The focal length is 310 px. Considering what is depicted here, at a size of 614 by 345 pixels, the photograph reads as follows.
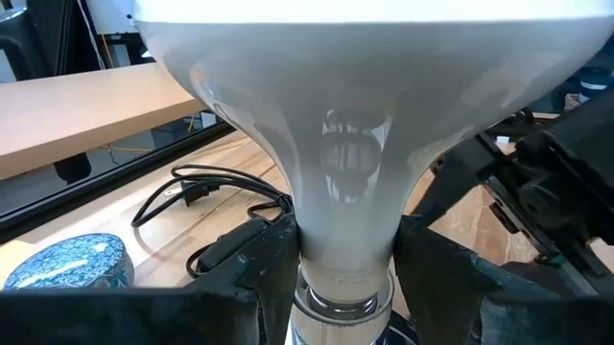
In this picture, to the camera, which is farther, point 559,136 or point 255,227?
point 255,227

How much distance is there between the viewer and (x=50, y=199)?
307mm

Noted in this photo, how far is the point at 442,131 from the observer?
66 millimetres

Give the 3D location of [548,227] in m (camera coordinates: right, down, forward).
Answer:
(0.121, 0.027, 0.156)

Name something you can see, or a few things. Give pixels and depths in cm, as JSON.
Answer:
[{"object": "frosted white cone-necked lightbulb", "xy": [355, 125], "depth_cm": 6.3}]

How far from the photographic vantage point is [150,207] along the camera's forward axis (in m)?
0.31

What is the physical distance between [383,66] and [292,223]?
0.190ft

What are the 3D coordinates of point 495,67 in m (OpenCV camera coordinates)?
(0.033, -0.019, 0.055)

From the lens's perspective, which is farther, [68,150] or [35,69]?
[35,69]

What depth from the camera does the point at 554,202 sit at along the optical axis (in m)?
0.15

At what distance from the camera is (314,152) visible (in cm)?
7.1

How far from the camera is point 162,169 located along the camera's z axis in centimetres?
40.1

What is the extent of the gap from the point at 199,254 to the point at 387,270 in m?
0.18

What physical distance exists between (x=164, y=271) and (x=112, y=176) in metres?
0.20

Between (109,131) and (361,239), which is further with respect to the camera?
(109,131)

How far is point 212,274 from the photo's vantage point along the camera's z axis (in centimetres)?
6.5

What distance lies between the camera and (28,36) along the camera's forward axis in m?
1.08

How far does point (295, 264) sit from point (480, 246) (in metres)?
0.21
